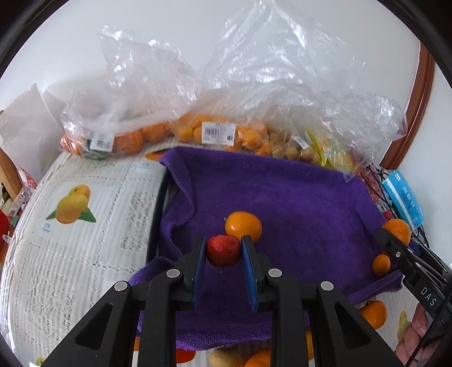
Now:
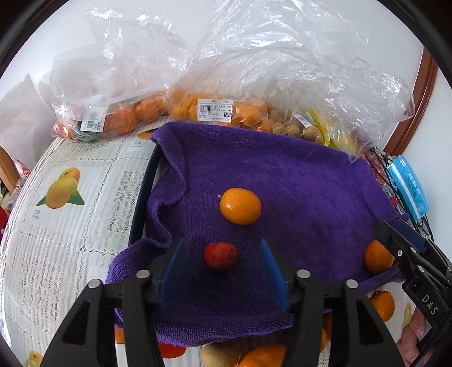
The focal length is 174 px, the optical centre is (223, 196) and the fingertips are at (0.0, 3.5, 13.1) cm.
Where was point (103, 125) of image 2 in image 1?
[112, 145]
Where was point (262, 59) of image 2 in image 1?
[264, 86]
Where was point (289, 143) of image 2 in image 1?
[288, 166]
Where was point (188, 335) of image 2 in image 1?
[201, 339]
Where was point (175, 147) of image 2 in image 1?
[183, 171]
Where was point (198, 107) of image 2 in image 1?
[202, 131]
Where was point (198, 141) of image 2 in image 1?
[203, 165]
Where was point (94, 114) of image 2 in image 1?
[104, 134]
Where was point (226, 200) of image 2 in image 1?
[231, 222]
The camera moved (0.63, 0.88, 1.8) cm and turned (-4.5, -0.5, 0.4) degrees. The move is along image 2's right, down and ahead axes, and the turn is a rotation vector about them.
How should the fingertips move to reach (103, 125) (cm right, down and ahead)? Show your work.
Match in image 1: (112, 145)
Lens distortion: too large to triangulate
Estimated depth ≈ 17.9 cm
Right of the camera ≈ -16.2 cm
Down from the camera ≈ -9.5 cm
From the fingertips = (right, down, depth) − fingertips = (-16.2, -9.5, 17.9) − (0.0, 3.5, 13.1) = (-16.2, -13.0, 4.8) cm
Would closing now pinch that exact spot? no
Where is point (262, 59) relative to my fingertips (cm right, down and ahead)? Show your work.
Match in image 1: (264, 86)
Lens distortion: too large to triangulate
Estimated depth ≈ 16.2 cm
Right of the camera ≈ 4.8 cm
Down from the camera ≈ -16.9 cm
From the fingertips = (right, down, depth) − fingertips = (4.8, -16.9, 16.2) − (0.0, 3.5, 13.1) = (4.8, -20.4, 3.1) cm
Would closing now pinch that exact spot? no
